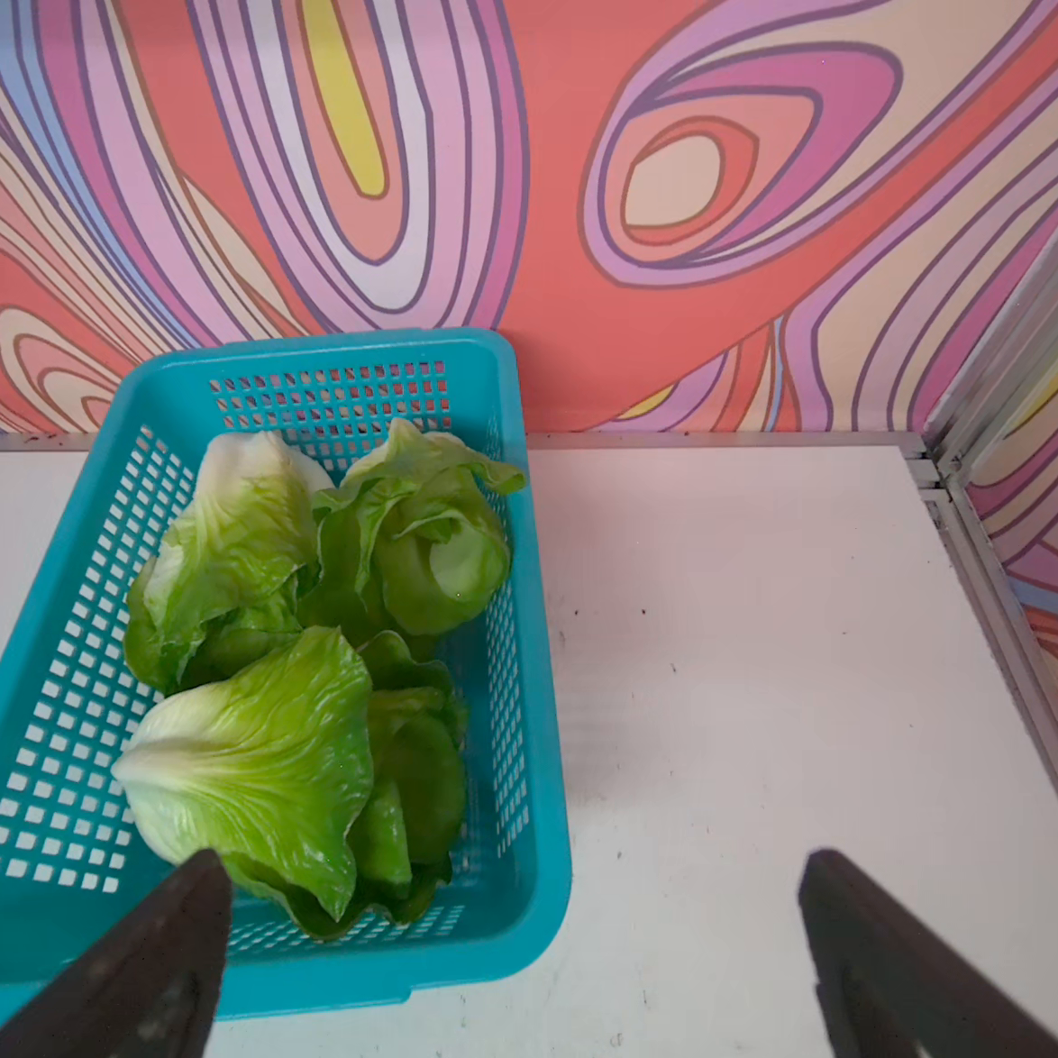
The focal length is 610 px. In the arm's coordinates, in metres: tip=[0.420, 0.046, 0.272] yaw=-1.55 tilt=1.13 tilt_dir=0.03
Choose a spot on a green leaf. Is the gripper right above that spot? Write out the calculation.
Green leaf: at (239, 542)
Going straight down, the gripper lands at: (521, 998)
Gap right in the image ~ -0.155 m
Gap up in the image ~ 0.185 m
Image right, in the arm's axes = (cos(yaw), sin(yaw)) = (cos(-1.55), sin(-1.55)) = (0.021, -1.000)
Image up, in the arm's axes = (-sin(yaw), cos(yaw)) = (1.000, 0.021)
Move = gap right * image right + gap up * image up = -0.155 * (0.021, -1.000) + 0.185 * (1.000, 0.021) = (0.182, 0.159) m
New position = tip + move = (0.420, 0.046) + (0.182, 0.159) = (0.602, 0.205) m
Length of the move = sqrt(0.182**2 + 0.159**2) = 0.242 m
Lined up (within 0.02 m)? 0.242 >= 0.02, so no
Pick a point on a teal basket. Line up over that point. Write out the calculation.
Teal basket: at (34, 869)
Going straight down, the gripper lands at: (521, 998)
Gap right in the image ~ -0.226 m
Gap up in the image ~ 0.041 m
Image right, in the arm's axes = (cos(yaw), sin(yaw)) = (cos(-1.55), sin(-1.55)) = (0.021, -1.000)
Image up, in the arm's axes = (-sin(yaw), cos(yaw)) = (1.000, 0.021)
Move = gap right * image right + gap up * image up = -0.226 * (0.021, -1.000) + 0.041 * (1.000, 0.021) = (0.036, 0.227) m
New position = tip + move = (0.420, 0.046) + (0.036, 0.227) = (0.456, 0.273) m
Length of the move = sqrt(0.036**2 + 0.227**2) = 0.230 m
Already lined up (within 0.02 m)? 0.230 >= 0.02, so no
